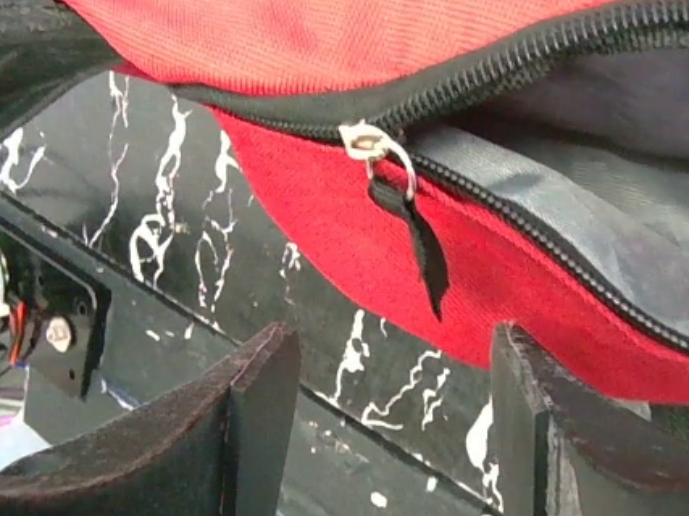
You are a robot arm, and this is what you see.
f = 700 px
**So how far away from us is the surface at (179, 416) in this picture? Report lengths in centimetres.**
9.4 centimetres

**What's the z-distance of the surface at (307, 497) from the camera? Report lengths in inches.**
12.7 inches

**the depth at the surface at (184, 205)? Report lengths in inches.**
13.7 inches

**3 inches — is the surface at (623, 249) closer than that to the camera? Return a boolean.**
False

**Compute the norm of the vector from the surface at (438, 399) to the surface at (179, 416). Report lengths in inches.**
7.5 inches

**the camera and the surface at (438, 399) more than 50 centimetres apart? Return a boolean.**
False

